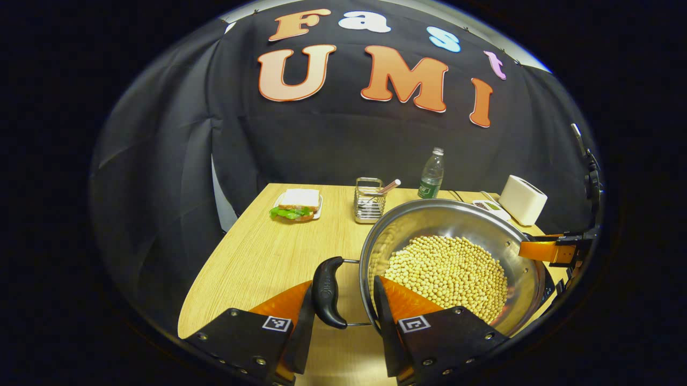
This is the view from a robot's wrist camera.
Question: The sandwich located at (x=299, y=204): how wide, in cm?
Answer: 10.9 cm

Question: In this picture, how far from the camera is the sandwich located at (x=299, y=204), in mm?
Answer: 432 mm

